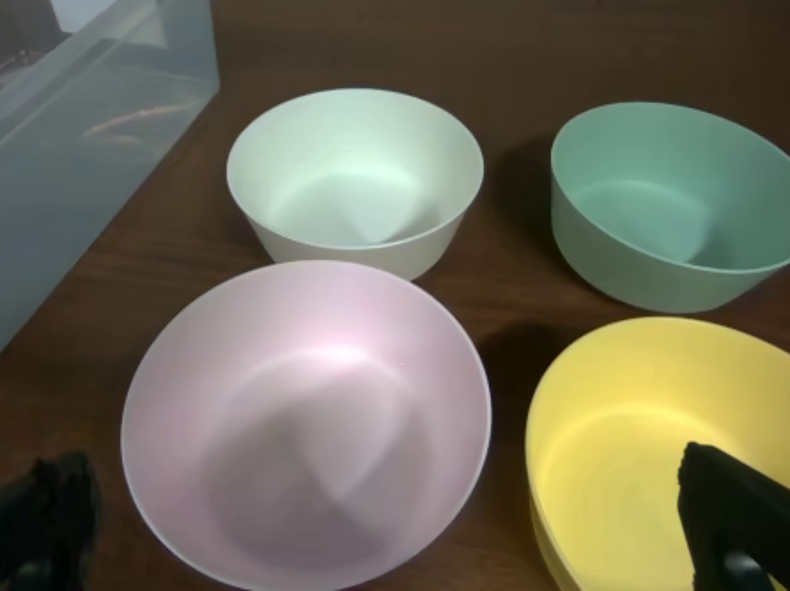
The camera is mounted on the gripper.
remaining TCP advance to the pink bowl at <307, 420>: 11.7 centimetres
the pale green cup at <686, 211> side relative to gripper (left/right): right
closer to TCP (the container at <355, 165>/the yellow cup at <661, 381>): the yellow cup
the pale green cup at <686, 211> forward offset from the jaw tips along the tool axis: 23.3 centimetres
required lateral move for the pink bowl: left
